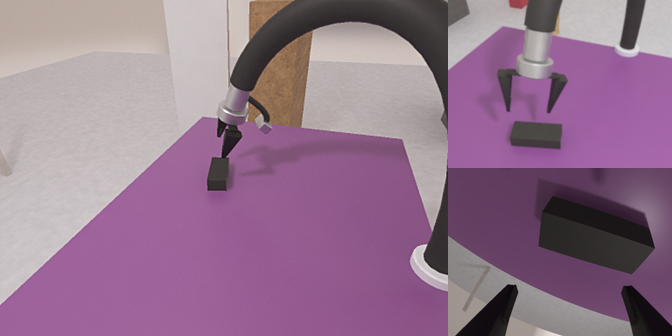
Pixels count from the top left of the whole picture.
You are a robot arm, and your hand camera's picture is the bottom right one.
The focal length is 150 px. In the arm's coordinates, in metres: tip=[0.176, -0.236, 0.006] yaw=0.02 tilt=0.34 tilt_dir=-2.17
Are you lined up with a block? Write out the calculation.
Block: pixel (594, 236)
Where the gripper would land: (582, 239)
Gap right in the picture ≈ 0.011 m
Gap up in the picture ≈ 0.006 m
Picture right, in the arm's axes = (cos(yaw), sin(yaw)) = (cos(0.02), sin(0.02)) = (1.000, 0.020)
Picture up, in the arm's axes = (-sin(yaw), cos(yaw)) = (-0.020, 1.000)
Move = gap right · picture right + gap up · picture up = 0.011 · (1.000, 0.020) + 0.006 · (-0.020, 1.000) = (0.011, 0.006) m
New position = tip + move = (0.176, -0.236) + (0.011, 0.006) = (0.187, -0.230) m
Distance to move = √(0.011² + 0.006²) = 0.013 m
Lined up (within 0.02 m)? 0.013 < 0.02, so yes
